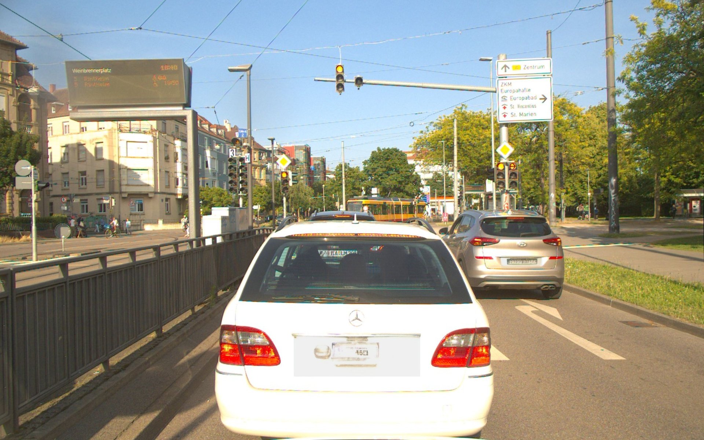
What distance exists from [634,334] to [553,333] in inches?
42.4

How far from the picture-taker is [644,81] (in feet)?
82.3

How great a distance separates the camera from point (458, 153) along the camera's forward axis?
69.8 metres

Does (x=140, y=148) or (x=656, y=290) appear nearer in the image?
(x=656, y=290)

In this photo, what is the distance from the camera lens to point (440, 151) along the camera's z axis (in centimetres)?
6842

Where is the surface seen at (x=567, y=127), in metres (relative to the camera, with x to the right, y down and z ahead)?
(17.49, -7.06, 49.44)

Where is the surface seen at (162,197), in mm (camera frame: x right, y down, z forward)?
(-25274, -2384, 76674)

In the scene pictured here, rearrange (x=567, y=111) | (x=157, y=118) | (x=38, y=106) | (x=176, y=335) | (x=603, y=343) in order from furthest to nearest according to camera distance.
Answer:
(x=38, y=106)
(x=567, y=111)
(x=157, y=118)
(x=603, y=343)
(x=176, y=335)

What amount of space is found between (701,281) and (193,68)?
957 centimetres

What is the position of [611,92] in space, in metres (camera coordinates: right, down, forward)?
(11.52, -5.34, 26.84)

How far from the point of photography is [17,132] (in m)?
43.2

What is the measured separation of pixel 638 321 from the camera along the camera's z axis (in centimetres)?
887

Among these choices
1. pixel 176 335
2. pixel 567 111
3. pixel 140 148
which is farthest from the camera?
pixel 140 148

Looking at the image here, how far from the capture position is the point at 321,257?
11.9 ft

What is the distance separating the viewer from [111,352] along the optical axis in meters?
4.99

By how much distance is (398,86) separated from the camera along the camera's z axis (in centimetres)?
1928

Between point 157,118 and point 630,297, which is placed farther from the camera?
point 630,297

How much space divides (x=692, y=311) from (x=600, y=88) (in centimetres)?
2374

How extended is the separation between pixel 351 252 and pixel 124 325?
2.83 m

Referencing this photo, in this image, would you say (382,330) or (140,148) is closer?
(382,330)

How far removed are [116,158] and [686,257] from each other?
69.6 metres

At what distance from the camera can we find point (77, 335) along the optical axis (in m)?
4.40

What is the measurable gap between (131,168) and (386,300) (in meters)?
75.6
